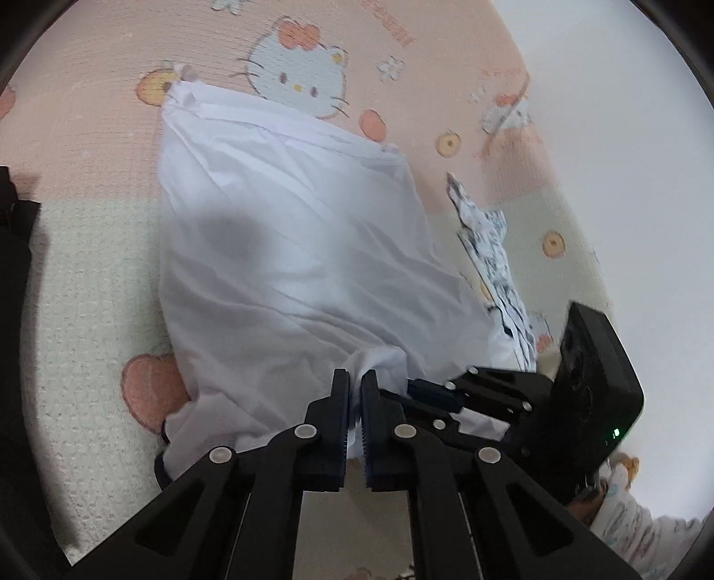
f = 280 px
Based on this photo, what's the distance between pixel x=401, y=92 and pixel x=309, y=384?
Options: 21.0 inches | 46.9 inches | 31.4 inches
Answer: 21.0 inches
If you stretched a string from pixel x=143, y=144 straight to pixel x=212, y=346, how long would it be?
Options: 8.2 inches | 13.6 inches
Answer: 8.2 inches
Give me the range from the camera to pixel x=214, y=101.
Options: 5.4 inches | 3.4 inches | 2.2 inches | 8.5 inches
Answer: 8.5 inches
Pixel x=523, y=126 and pixel x=433, y=352: distance?
Options: 23.6 inches | 7.6 inches | 13.4 inches
Answer: 23.6 inches
how much behind pixel x=143, y=144 is pixel x=401, y=92
Options: 18.3 inches | 2.7 inches | 5.1 inches | 9.7 inches
Answer: 9.7 inches
Pixel x=433, y=352 or pixel x=309, y=384: which one is farther away from the camera?
Options: pixel x=433, y=352 | pixel x=309, y=384
Answer: pixel x=433, y=352
